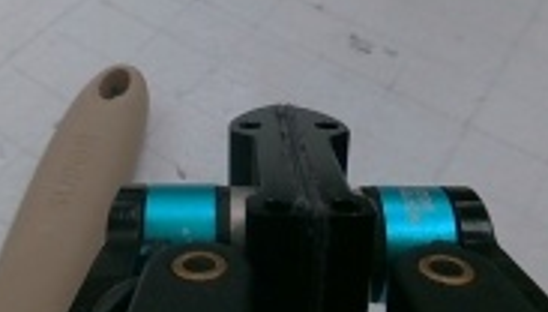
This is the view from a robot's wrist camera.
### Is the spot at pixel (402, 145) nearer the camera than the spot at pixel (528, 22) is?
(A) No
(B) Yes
(B) Yes

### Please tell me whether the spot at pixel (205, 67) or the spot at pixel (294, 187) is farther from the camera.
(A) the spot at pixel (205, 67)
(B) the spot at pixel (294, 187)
(A) the spot at pixel (205, 67)

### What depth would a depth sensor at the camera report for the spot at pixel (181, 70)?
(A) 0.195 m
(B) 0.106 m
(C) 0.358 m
(A) 0.195 m

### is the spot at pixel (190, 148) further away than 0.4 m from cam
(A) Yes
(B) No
(B) No

